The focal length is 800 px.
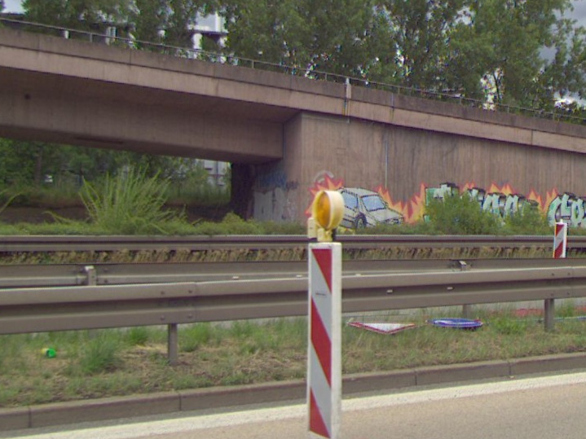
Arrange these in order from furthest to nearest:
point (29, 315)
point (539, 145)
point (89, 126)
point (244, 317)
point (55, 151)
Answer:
point (55, 151) → point (539, 145) → point (89, 126) → point (244, 317) → point (29, 315)

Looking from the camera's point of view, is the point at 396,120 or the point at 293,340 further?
the point at 396,120

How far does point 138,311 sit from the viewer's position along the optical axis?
20.6ft

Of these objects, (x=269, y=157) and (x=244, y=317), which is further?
(x=269, y=157)

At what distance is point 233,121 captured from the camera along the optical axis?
32612mm

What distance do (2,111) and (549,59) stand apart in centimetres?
3916

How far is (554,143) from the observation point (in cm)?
3592

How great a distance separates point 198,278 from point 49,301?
6.65 ft

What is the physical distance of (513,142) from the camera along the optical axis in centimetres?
3506

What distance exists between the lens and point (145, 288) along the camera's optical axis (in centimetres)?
627

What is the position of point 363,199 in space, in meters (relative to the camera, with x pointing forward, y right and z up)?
(32.44, 2.89, 0.80)

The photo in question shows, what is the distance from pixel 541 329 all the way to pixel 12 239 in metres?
11.4

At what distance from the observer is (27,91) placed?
2993 cm

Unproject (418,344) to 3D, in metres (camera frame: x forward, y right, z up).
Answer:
(7.26, 1.15, -1.09)

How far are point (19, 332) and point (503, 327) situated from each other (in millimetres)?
4519

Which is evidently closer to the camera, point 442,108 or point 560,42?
point 442,108

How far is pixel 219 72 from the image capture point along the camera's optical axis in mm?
29821

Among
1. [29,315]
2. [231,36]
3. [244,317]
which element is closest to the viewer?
[29,315]

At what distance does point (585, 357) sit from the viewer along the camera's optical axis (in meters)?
7.47

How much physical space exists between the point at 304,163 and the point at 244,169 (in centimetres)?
642

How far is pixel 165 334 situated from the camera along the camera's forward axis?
7.47 metres

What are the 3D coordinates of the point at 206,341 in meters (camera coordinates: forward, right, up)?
(7.03, -0.73, -1.01)

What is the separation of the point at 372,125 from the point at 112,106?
1013 centimetres
